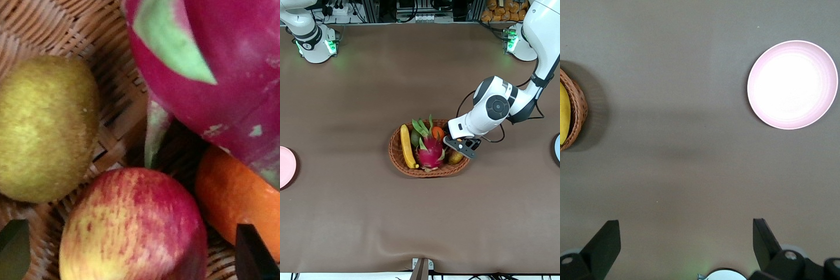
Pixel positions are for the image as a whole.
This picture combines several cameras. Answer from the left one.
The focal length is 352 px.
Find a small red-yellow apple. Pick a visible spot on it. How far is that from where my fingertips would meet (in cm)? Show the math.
Where the fingertips would meet: pixel (133, 243), depth ≈ 16.4 cm
Small red-yellow apple: pixel (132, 254), depth ≈ 14.6 cm
Ahead = object depth − fingertip depth = 14.6 − 16.4 = -1.8 cm
Right of the fingertips ≈ 0.1 cm
Down from the fingertips ≈ -0.3 cm
Straight-line distance = √(ahead² + right² + down²) = √((-1.8)² + 0.1² + (-0.3)²) = 1.8 cm
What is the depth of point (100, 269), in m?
0.145
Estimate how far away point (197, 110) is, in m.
0.137
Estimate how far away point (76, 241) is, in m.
0.155
